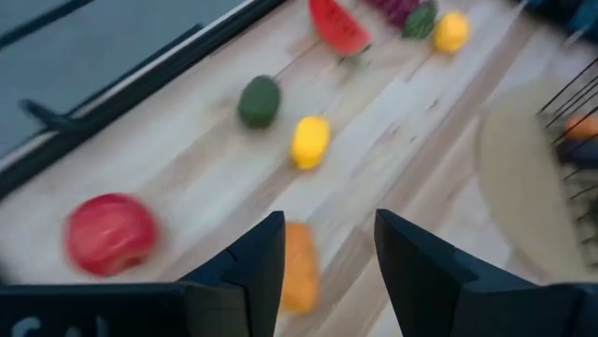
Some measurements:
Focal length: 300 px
To come in line with the gripper, should the green vegetable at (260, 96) be moved right or left in this photo?
Right.
Horizontally in the frame, is the hand to the right or left of the watermelon slice?
Left.
Vertically in the frame, which direction is the green vegetable from the watermelon slice: down or up?
Down.
